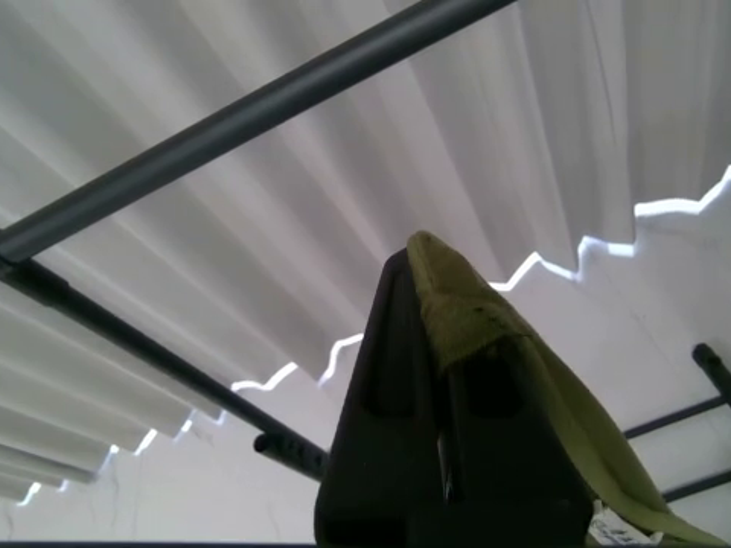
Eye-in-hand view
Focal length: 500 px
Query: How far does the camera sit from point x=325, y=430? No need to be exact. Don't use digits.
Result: one hundred forty-four centimetres
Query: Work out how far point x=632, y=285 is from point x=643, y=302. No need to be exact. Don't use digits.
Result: six centimetres
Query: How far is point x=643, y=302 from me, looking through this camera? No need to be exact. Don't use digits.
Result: one hundred twenty-five centimetres
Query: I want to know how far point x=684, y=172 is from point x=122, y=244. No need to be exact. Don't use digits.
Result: one hundred forty-one centimetres
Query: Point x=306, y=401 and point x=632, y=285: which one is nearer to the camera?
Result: point x=632, y=285
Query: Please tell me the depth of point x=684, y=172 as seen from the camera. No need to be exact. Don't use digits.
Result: one hundred twenty-seven centimetres
